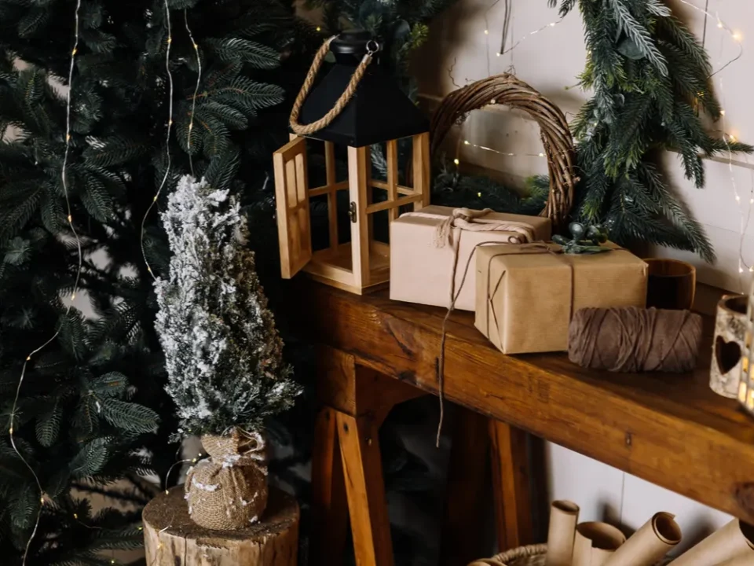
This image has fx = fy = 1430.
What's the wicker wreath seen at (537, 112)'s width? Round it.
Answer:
20 cm.
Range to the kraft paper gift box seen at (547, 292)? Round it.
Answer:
174 cm.
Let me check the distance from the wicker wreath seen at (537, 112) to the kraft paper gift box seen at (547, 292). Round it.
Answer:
32 cm.
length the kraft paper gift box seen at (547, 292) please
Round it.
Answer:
21 cm.
